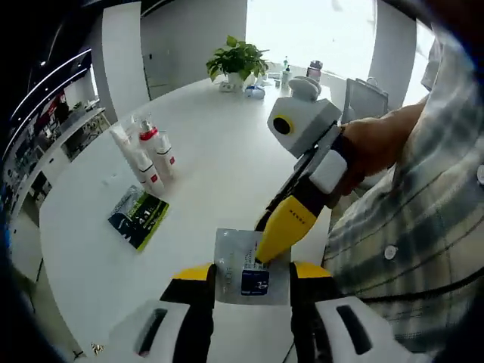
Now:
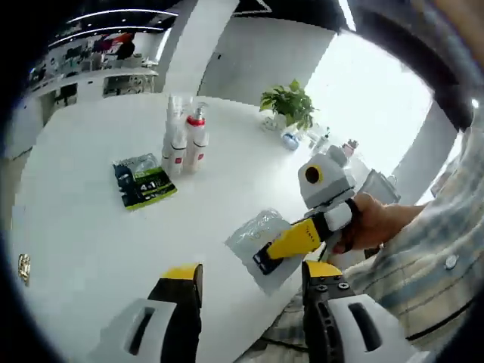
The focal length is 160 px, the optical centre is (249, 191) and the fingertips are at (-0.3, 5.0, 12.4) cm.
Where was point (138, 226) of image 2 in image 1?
[152, 261]
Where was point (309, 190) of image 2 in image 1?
[287, 141]
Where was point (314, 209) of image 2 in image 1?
[302, 159]
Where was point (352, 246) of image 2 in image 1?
[365, 175]
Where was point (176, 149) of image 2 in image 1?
[145, 170]
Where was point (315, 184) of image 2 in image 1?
[290, 135]
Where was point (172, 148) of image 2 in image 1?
[142, 172]
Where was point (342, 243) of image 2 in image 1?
[352, 178]
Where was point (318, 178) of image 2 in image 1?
[289, 128]
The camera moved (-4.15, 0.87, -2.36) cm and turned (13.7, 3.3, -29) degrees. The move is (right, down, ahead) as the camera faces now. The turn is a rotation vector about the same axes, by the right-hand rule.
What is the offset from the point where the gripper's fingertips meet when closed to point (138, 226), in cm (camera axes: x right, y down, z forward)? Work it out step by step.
Same point in image 1: (152, 261)
Lens distortion: too large to triangulate
Depth by eye: about 22.0 cm
Right of the camera: about -18.9 cm
Down from the camera: about 5.9 cm
From the fingertips = (right, down, depth) - fingertips = (-18.9, 5.9, 22.0) - (-0.3, 5.0, 12.4) = (-18.6, 0.9, 9.6) cm
Between the fingers? no
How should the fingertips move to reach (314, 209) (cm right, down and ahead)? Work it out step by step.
Same point in image 1: (302, 159)
Lens distortion: too large to triangulate
Depth by eye: about 21.4 cm
Right of the camera: about 9.4 cm
Down from the camera: about 2.5 cm
From the fingertips = (right, down, depth) - fingertips = (9.4, 2.5, 21.4) - (-0.3, 5.0, 12.4) = (9.7, -2.5, 9.0) cm
Between the fingers? no
